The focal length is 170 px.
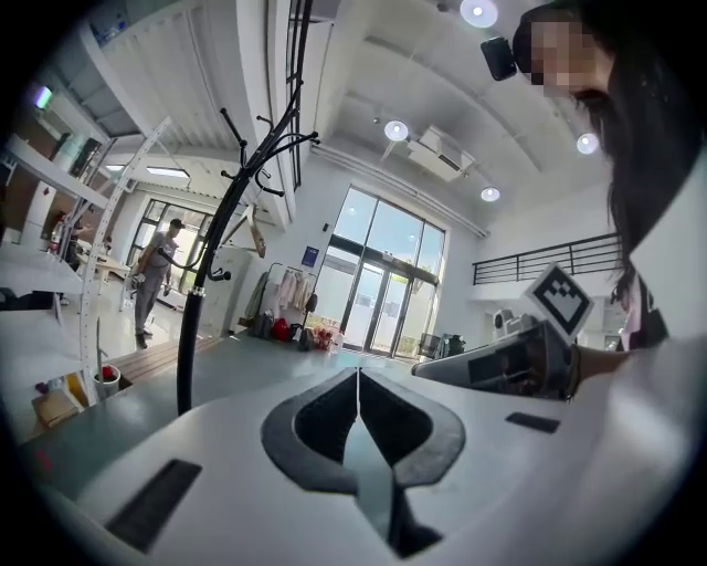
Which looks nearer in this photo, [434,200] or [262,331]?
[262,331]

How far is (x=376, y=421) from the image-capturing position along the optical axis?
8.3 cm

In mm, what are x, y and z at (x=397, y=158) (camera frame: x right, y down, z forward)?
(1260, -3804, 4286)

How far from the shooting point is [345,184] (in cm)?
417.7

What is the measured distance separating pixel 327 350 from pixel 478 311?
526.3cm

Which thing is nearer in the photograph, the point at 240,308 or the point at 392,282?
the point at 240,308

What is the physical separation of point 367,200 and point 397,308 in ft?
10.557

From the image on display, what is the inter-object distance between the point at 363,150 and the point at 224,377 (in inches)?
225.35

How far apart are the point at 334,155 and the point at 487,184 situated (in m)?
4.690

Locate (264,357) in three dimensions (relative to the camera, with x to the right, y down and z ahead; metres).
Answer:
(-1.371, 1.114, 2.217)

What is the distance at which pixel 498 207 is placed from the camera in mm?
4523

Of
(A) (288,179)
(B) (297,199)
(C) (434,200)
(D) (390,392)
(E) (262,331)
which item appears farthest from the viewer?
(C) (434,200)

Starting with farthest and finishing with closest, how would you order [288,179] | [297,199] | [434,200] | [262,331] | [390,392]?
1. [434,200]
2. [297,199]
3. [262,331]
4. [288,179]
5. [390,392]

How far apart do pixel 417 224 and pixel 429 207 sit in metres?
0.729

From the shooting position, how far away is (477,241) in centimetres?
537.6

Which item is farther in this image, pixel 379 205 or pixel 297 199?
pixel 379 205

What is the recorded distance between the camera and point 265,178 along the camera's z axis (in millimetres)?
1927

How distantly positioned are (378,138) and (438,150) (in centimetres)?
174.2

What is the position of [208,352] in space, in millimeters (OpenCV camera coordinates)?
(-1949, 905, 1692)

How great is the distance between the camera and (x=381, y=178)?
417.3 cm

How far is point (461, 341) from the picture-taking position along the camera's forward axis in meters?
4.316

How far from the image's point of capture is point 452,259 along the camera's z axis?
16.419ft

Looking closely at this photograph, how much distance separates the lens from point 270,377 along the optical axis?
172.6cm
